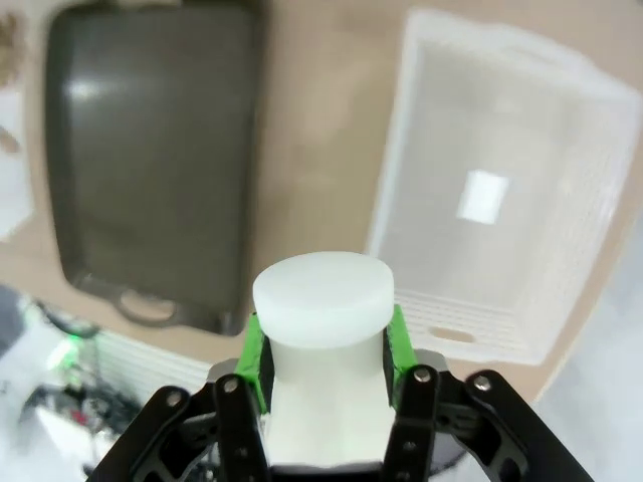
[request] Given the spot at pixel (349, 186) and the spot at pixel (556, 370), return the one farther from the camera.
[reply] the spot at pixel (556, 370)
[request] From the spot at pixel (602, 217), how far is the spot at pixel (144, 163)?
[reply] approximately 519 millimetres
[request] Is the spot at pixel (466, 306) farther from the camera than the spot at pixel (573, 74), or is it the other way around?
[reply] the spot at pixel (466, 306)
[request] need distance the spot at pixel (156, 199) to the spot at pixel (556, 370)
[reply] approximately 571 millimetres
